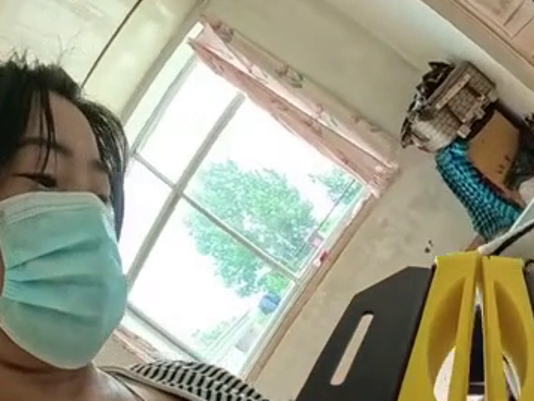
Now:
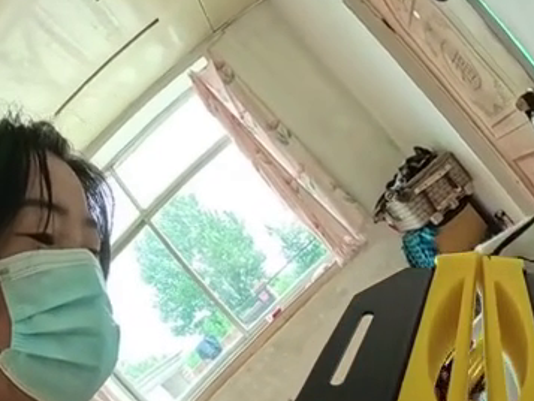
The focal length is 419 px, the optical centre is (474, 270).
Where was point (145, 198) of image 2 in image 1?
[175, 173]
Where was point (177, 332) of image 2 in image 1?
[242, 294]
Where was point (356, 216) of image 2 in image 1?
[384, 144]
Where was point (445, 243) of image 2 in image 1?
[477, 156]
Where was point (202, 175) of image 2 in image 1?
[225, 137]
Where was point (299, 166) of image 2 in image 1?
[318, 106]
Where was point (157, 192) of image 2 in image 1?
[185, 164]
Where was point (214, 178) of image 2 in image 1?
[240, 138]
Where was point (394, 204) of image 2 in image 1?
[418, 125]
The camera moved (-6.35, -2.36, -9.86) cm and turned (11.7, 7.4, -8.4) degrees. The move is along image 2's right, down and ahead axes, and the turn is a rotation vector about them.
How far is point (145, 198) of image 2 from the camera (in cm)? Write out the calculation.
Match in image 1: (175, 173)
Lens distortion: too large to triangulate
Estimated depth ≈ 321.3 cm
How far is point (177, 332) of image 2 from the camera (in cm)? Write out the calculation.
Match in image 1: (242, 294)
Lens distortion: too large to triangulate
Estimated depth ≈ 330.4 cm
